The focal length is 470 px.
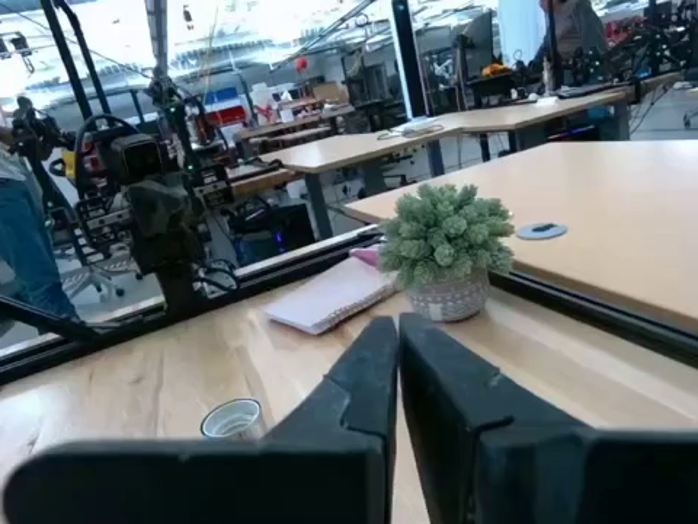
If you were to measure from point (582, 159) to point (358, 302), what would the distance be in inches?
33.00

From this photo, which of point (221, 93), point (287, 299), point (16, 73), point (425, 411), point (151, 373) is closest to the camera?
point (425, 411)

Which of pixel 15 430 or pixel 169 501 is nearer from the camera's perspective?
pixel 169 501

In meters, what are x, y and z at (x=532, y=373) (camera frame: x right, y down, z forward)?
(0.158, 0.095, 0.403)

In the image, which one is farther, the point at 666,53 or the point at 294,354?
the point at 666,53

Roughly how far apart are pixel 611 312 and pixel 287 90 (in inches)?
195.85

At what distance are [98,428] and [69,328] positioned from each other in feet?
0.85

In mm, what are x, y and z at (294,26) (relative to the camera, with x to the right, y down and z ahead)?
(-557, -2408, 4862)

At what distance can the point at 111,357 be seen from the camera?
64.4 cm

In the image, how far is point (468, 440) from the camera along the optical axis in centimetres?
6.3

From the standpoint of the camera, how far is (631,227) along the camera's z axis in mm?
658

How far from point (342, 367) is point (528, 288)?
49.5 centimetres

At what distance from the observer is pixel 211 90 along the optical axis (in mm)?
4726

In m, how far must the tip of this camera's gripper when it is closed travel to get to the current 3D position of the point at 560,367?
0.34

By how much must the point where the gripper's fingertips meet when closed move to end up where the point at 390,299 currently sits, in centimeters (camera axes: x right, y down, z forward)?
(4.2, 2.9, 50.8)

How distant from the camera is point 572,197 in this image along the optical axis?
0.86 m

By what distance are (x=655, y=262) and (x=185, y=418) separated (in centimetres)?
54.1

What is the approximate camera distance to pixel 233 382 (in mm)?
506

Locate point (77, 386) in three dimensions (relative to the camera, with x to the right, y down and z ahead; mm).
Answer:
(-333, 153, 583)

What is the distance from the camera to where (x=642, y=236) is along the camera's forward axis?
24.51 inches

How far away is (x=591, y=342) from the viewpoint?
0.42 meters

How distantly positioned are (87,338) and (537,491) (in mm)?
760

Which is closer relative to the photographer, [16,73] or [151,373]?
[151,373]

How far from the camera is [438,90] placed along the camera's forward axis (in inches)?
155.21

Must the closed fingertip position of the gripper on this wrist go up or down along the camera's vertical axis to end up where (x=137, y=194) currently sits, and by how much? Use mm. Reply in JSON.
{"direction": "up", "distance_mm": 106}

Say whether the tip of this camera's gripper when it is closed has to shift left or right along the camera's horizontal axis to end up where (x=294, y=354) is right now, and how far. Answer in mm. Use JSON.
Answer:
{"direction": "left", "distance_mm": 73}

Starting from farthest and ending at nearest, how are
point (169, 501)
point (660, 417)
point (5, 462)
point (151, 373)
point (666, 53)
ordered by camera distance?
point (666, 53)
point (151, 373)
point (5, 462)
point (660, 417)
point (169, 501)
